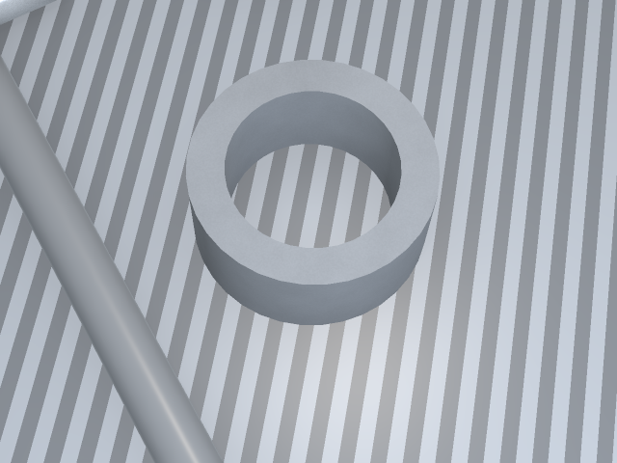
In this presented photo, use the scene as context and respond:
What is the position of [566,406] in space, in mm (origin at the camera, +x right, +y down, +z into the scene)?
(112, 76, 502)

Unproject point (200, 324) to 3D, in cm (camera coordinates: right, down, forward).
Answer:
(-4.8, 4.1, 51.4)

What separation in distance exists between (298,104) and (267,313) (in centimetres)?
9.5

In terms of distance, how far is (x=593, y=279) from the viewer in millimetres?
528

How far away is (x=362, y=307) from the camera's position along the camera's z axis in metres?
0.509

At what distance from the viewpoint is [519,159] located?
55.3cm

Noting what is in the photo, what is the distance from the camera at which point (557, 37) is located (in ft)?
1.914

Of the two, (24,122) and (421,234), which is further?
(24,122)

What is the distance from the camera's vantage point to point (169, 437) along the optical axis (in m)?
0.467

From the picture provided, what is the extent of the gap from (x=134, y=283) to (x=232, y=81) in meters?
0.115

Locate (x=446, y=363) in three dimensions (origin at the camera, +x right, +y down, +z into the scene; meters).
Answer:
(0.061, 0.058, 0.510)

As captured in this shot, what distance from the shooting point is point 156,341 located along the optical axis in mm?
493

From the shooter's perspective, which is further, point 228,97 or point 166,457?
point 228,97

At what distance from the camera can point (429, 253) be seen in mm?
532

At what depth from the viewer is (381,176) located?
0.542 meters

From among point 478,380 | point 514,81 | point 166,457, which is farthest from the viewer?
point 514,81

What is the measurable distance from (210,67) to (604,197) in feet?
0.660

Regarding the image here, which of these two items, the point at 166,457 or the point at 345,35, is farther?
the point at 345,35

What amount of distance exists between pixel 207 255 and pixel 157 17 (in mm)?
144

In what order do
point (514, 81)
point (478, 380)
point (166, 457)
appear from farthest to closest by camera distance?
point (514, 81), point (478, 380), point (166, 457)

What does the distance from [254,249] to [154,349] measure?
0.199 feet

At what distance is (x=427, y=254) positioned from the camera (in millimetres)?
531

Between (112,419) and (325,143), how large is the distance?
0.537 feet
